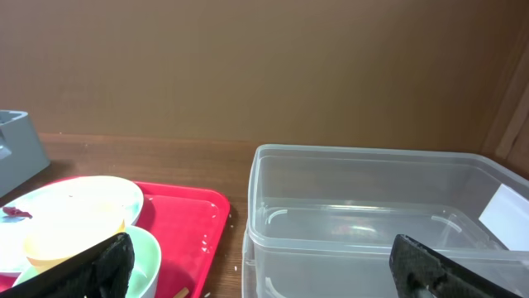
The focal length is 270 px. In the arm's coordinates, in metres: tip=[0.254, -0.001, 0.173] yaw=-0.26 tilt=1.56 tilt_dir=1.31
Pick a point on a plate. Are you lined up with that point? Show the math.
Plate: pixel (45, 202)
Going straight down, the gripper lands: below the picture
Offset right in the picture ~ -0.312 m
Offset up in the picture ~ 0.242 m
Picture right, in the arm's axes = (cos(yaw), sin(yaw)) = (cos(-0.26), sin(-0.26)) = (0.966, -0.257)
Picture up, in the arm's axes = (-sin(yaw), cos(yaw)) = (0.257, 0.966)
Move = offset right * picture right + offset up * picture up = -0.312 * (0.966, -0.257) + 0.242 * (0.257, 0.966) = (-0.239, 0.314) m
New position = tip + move = (0.254, -0.001) + (-0.239, 0.314) = (0.015, 0.313) m
Distance to move = sqrt((-0.239)**2 + 0.314**2) = 0.395 m
Lined up (within 0.02 m)? 0.395 >= 0.02, so no
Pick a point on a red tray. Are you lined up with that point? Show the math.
Red tray: pixel (184, 213)
Going straight down, the gripper lands: below the picture
Offset right in the picture ~ -0.107 m
Offset up in the picture ~ 0.240 m
Picture right, in the arm's axes = (cos(yaw), sin(yaw)) = (cos(-0.26), sin(-0.26)) = (0.966, -0.257)
Picture up, in the arm's axes = (-sin(yaw), cos(yaw)) = (0.257, 0.966)
Move = offset right * picture right + offset up * picture up = -0.107 * (0.966, -0.257) + 0.240 * (0.257, 0.966) = (-0.042, 0.259) m
New position = tip + move = (0.254, -0.001) + (-0.042, 0.259) = (0.212, 0.258) m
Distance to move = sqrt((-0.042)**2 + 0.259**2) = 0.262 m
Lined up (within 0.02 m)? 0.262 >= 0.02, so no
